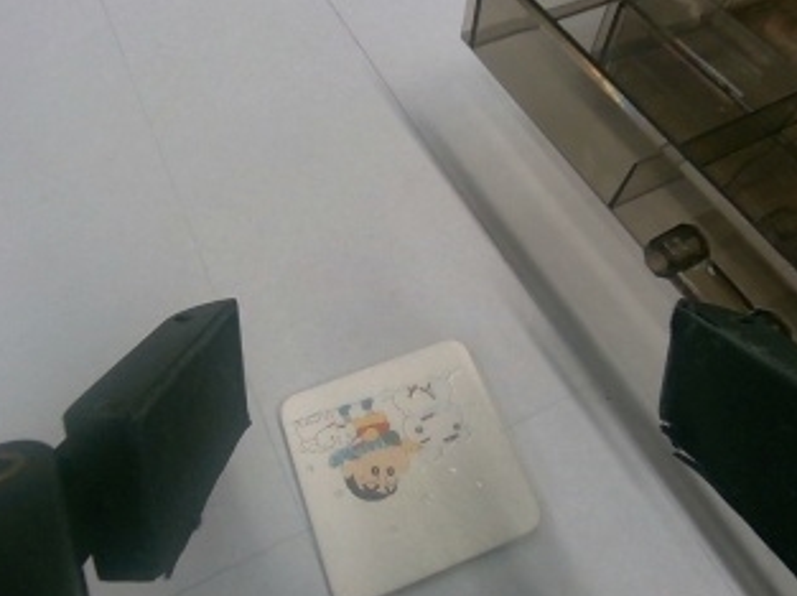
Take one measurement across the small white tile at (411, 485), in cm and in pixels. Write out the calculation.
Physical size: about 5.7 cm
Edge pixels: (369, 367), (442, 568)
Size in the image = sqrt((442 - 369)^2 + (568 - 367)^2) = 214 px
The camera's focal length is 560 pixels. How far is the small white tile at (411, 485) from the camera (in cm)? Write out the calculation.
Distance = focal length * physical size / size in the image = 560 * 5.7 / 214 = 14.9 cm
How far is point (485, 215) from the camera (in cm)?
19.4
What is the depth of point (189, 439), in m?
0.08
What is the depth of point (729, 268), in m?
0.12
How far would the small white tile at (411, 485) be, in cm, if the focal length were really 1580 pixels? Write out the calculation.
Distance = focal length * physical size / size in the image = 1580 * 5.7 / 214 = 42.1 cm
